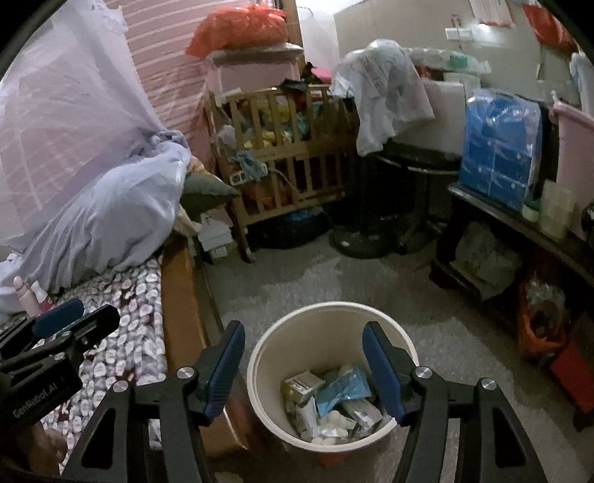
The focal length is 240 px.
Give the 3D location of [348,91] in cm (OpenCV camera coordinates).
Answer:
(23.4, -71.0, 93.4)

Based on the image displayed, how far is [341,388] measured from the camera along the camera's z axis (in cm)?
42.4

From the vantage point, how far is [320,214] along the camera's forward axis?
4.145 ft

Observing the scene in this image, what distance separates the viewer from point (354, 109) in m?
1.11

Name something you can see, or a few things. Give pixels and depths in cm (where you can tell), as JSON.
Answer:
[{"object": "small carton", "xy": [301, 384], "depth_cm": 42.4}, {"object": "grey floor", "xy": [432, 320], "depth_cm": 75.1}, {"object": "cream trash bin", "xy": [331, 377], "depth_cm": 48.2}, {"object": "dark low shelf", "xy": [528, 239]}, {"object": "wooden crib", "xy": [283, 155], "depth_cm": 106.3}]

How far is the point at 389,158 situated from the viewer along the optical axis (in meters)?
0.95

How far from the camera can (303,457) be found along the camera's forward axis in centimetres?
41.1

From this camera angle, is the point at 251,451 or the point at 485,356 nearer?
the point at 251,451

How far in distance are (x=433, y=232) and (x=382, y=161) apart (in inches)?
18.60

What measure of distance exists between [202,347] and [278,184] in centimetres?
94.8

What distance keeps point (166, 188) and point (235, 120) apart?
23.47 inches

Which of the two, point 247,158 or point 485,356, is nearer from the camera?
point 485,356

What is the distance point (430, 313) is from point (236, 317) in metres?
0.78

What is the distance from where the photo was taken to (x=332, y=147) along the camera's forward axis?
1137 millimetres

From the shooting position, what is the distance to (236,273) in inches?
45.43

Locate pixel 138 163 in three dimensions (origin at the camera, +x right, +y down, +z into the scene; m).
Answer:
(-0.389, -0.203, 0.467)

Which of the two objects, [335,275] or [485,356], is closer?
[485,356]

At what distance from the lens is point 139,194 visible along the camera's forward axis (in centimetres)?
42.1
